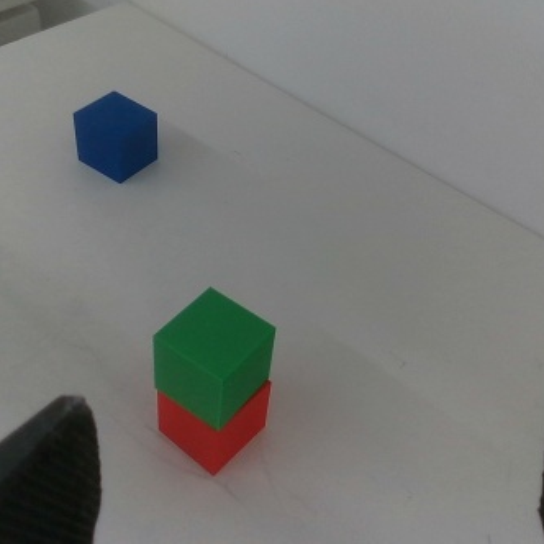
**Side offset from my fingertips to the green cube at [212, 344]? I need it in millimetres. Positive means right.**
-50

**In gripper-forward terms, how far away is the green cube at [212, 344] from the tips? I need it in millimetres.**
271

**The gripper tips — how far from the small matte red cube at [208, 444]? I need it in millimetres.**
356

